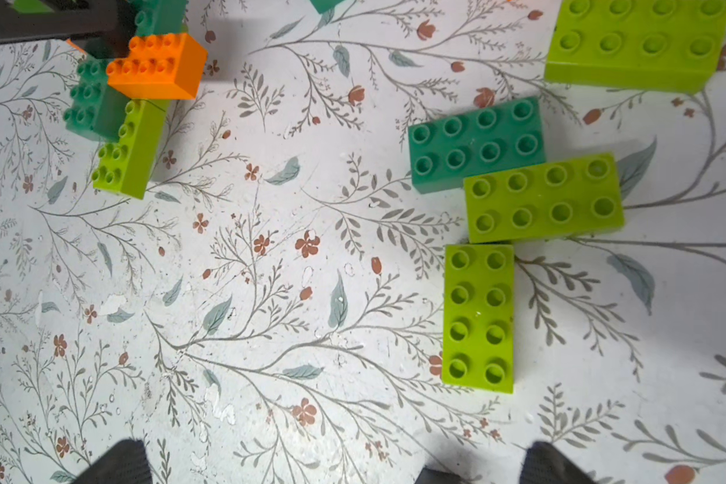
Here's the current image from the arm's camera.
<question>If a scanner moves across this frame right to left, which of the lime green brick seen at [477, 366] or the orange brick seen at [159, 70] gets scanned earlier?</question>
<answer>the lime green brick</answer>
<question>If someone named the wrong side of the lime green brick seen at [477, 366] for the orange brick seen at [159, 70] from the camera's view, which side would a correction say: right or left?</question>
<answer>left</answer>
